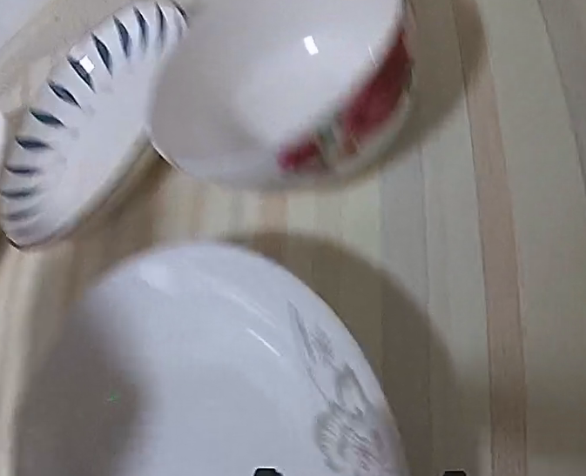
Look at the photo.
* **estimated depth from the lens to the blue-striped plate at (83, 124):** 360 mm
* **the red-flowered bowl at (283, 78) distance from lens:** 257 mm
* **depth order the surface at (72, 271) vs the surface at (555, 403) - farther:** The surface at (72, 271)
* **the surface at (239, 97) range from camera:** 251 mm
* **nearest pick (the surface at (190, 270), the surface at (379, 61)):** The surface at (379, 61)
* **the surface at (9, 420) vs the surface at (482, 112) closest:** The surface at (482, 112)
